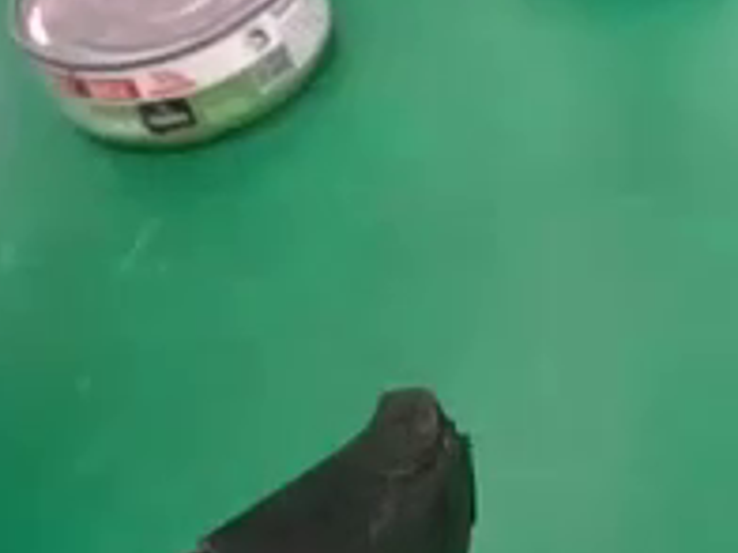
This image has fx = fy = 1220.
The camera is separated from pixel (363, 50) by 377 millimeters.
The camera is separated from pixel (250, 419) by 293 millimeters.
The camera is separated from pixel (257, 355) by 305 millimeters.
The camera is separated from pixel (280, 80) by 361 millimeters.
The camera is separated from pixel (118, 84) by 352 millimeters.
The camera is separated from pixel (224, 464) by 285 millimeters.
